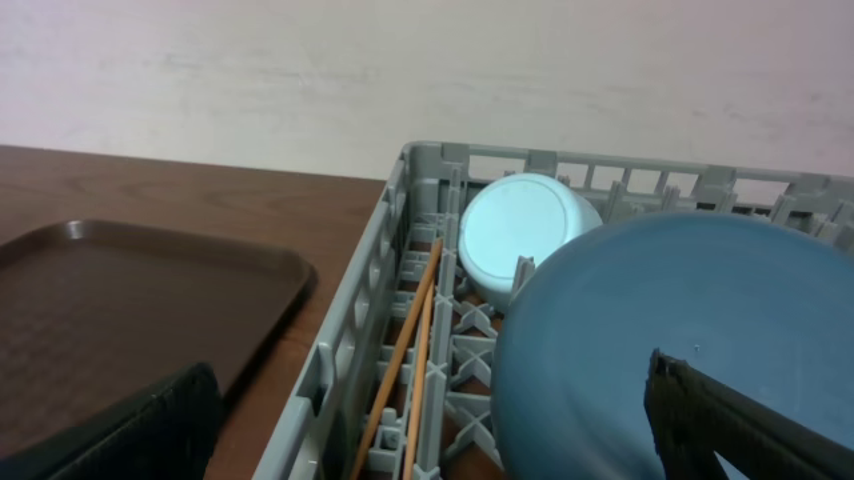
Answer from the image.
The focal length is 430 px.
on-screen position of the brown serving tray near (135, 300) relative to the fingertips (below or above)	above
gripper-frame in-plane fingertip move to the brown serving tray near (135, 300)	25.0 centimeters to the left, 13.2 centimeters down
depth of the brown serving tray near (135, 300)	37.0 centimeters
